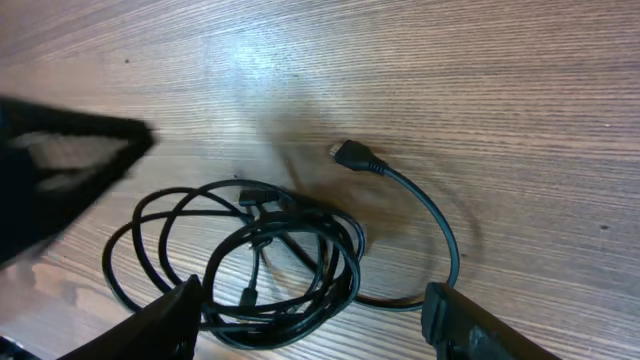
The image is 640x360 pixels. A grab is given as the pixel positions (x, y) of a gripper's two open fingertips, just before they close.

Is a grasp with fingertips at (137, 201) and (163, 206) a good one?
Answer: Yes

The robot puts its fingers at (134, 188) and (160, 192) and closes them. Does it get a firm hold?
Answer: No

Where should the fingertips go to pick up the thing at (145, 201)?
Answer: [[144, 186], [156, 228]]

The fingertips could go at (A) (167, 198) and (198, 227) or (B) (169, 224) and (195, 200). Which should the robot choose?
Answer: A

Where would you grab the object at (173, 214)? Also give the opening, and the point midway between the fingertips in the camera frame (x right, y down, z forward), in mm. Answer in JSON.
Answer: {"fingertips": [[176, 199], [193, 218]], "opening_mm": 30, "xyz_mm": [-145, 33, 355]}

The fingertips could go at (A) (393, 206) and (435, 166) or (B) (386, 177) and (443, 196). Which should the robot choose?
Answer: A

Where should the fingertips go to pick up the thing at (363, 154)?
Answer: [[403, 202], [430, 176]]

